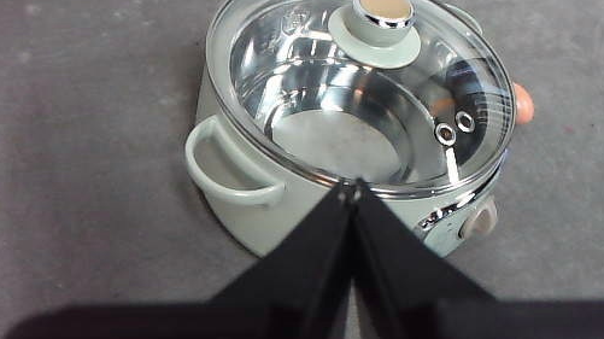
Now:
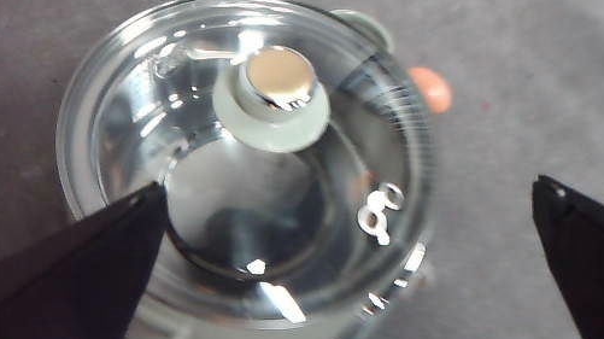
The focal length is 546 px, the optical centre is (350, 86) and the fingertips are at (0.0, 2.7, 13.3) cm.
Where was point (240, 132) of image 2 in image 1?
[347, 47]
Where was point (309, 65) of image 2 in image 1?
[408, 4]
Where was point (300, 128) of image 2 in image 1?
[394, 51]
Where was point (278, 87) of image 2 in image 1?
[382, 14]
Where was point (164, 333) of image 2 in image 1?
[265, 185]
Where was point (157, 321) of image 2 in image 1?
[261, 175]
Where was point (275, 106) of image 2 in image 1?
[377, 25]
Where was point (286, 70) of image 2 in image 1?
[389, 4]
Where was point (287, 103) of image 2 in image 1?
[387, 23]
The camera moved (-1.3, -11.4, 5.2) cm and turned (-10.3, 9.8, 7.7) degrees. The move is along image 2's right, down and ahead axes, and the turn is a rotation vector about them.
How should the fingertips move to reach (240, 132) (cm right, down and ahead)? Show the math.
Same point in image 1: (347, 47)
Lens distortion: small
Corrected for the turn = (347, 47) rotated by (10.3, -9.8, -7.7) degrees = (239, -48)
Disparity in y = -48 - 132 = -180 px
Pixels from centre = -48 - 86 = -134 px
Depth = (focal length × move down - pixels from centre × move ahead) / disparity = (546 × (-11.4) - (-134) × 5.2) / (-180) = (-6224.4 - (-696.8)) / (-180) = -5527.6 / (-180) = 30.7 cm
Right of the camera = (x - centre x) × depth / focal length = (240 - 350) × 30.7 / 546 = -6.2 cm
Down from the camera = (y - centre y) × depth / focal length = (132 - 86) × 30.7 / 546 = 2.6 cm
Offset = (right, down, depth) - fingertips = (-6.2, 2.6, 30.7) - (0.0, 2.7, 13.3) = (-6.2, -0.1, 17.4) cm
Between the fingers? no
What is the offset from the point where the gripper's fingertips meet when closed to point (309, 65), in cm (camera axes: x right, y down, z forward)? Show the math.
Same point in image 1: (408, 4)
Lens distortion: small
Corrected for the turn = (408, 4) rotated by (10.3, -9.8, -7.7) degrees = (296, -101)
Disparity in y = -101 - 65 = -166 px
Pixels from centre = -101 - 86 = -187 px
Depth = (focal length × move down - pixels from centre × move ahead) / disparity = (546 × (-11.4) - (-187) × 5.2) / (-166) = (-6224.4 - (-972.4)) / (-166) = -5252 / (-166) = 31.6 cm
Right of the camera = (x - centre x) × depth / focal length = (309 - 350) × 31.6 / 546 = -2.4 cm
Down from the camera = (y - centre y) × depth / focal length = (65 - 86) × 31.6 / 546 = -1.2 cm
Offset = (right, down, depth) - fingertips = (-2.4, -1.2, 31.6) - (0.0, 2.7, 13.3) = (-2.4, -3.9, 18.3) cm
Between the fingers? no
